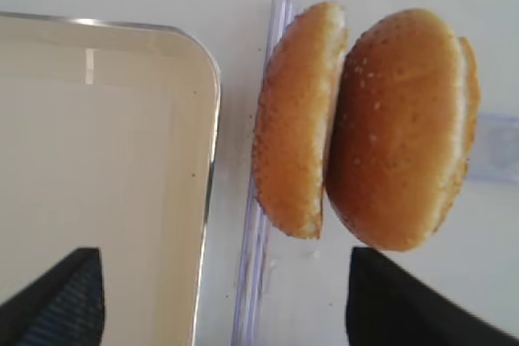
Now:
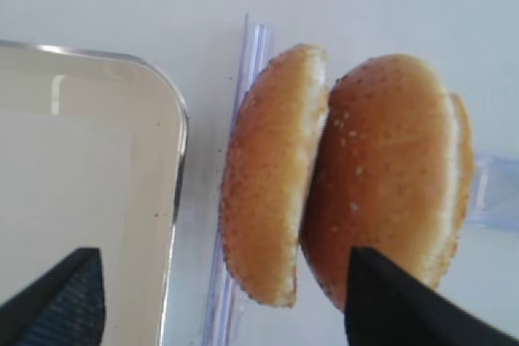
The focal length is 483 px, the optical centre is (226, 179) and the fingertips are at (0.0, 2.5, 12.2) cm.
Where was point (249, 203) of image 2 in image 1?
[278, 134]
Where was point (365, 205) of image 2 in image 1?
[383, 135]
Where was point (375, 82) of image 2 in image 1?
[390, 30]
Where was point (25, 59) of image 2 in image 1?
[65, 33]
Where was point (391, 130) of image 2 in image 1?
[404, 67]
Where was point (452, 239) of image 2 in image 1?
[462, 161]
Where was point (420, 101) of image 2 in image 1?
[429, 41]
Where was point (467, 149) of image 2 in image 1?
[474, 80]
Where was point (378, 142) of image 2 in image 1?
[393, 78]
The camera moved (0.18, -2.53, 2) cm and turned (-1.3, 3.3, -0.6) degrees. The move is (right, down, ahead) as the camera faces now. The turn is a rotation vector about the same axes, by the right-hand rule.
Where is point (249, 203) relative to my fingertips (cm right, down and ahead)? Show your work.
Same point in image 1: (278, 134)
Lens distortion: small
With the camera's turn undone = (278, 134) rotated by (1.3, -3.3, 0.6) degrees = (251, 124)
Parallax in y = 124 - 203 = -79 px
Pixels from centre = 124 - 179 = -55 px
Depth = (focal length * move down - pixels from centre * move ahead) / parallax = (483 * (-2.53) - (-55) * 2) / (-79) = (-1221.99 - (-110)) / (-79) = -1111.99 / (-79) = 14.1 cm
Right of the camera = (x - centre x) * depth / focal length = (249 - 226) * 14.1 / 483 = 0.7 cm
Down from the camera = (y - centre y) * depth / focal length = (203 - 179) * 14.1 / 483 = 0.7 cm
Offset = (right, down, depth) - fingertips = (0.7, 0.7, 14.1) - (0.0, 2.5, 12.2) = (0.7, -1.8, 1.9) cm
Between the fingers? no
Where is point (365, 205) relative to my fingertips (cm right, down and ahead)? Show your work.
Same point in image 1: (383, 135)
Lens distortion: small
With the camera's turn undone = (383, 135) rotated by (1.3, -3.3, 0.6) degrees = (354, 126)
Parallax in y = 126 - 205 = -79 px
Pixels from centre = 126 - 179 = -53 px
Depth = (focal length * move down - pixels from centre * move ahead) / parallax = (483 * (-2.53) - (-53) * 2) / (-79) = (-1221.99 - (-106)) / (-79) = -1115.99 / (-79) = 14.1 cm
Right of the camera = (x - centre x) * depth / focal length = (365 - 226) * 14.1 / 483 = 4.1 cm
Down from the camera = (y - centre y) * depth / focal length = (205 - 179) * 14.1 / 483 = 0.8 cm
Offset = (right, down, depth) - fingertips = (4.1, 0.8, 14.1) - (0.0, 2.5, 12.2) = (4.1, -1.7, 1.9) cm
Between the fingers? no
